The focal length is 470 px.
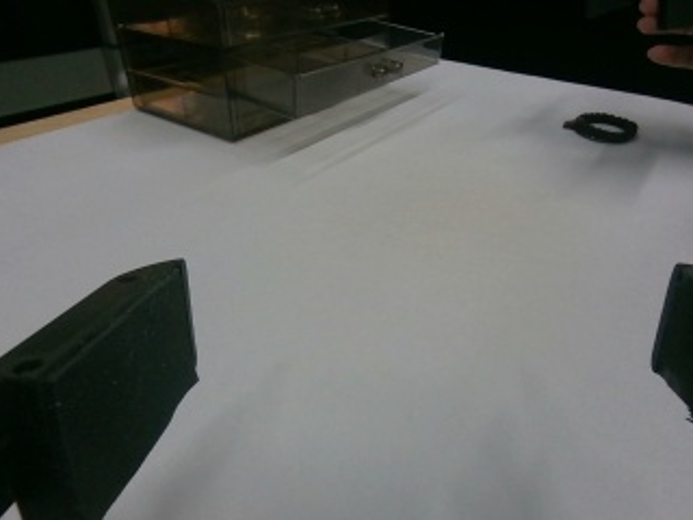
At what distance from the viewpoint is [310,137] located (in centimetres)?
40.3

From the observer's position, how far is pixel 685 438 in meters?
0.167

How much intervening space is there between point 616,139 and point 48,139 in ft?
1.577

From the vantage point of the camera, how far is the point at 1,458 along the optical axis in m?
0.058

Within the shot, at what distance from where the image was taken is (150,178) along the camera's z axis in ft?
1.108

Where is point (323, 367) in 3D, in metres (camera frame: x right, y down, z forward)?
(-0.009, 0.045, 0.199)

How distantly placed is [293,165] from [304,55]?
12.5 cm

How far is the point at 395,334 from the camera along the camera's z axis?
0.214 metres

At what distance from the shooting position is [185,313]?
0.084 metres

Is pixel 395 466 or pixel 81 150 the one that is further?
pixel 81 150

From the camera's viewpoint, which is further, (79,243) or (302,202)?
(302,202)

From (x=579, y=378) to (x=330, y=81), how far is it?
0.905 feet

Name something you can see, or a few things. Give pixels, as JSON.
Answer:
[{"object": "small black ring", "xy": [600, 128]}]

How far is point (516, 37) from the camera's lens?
0.662 metres

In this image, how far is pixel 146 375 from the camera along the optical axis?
0.074 m

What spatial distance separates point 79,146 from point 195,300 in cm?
22.8

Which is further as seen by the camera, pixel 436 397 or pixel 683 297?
pixel 436 397

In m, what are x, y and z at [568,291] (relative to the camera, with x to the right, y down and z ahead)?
(0.116, 0.016, 0.238)
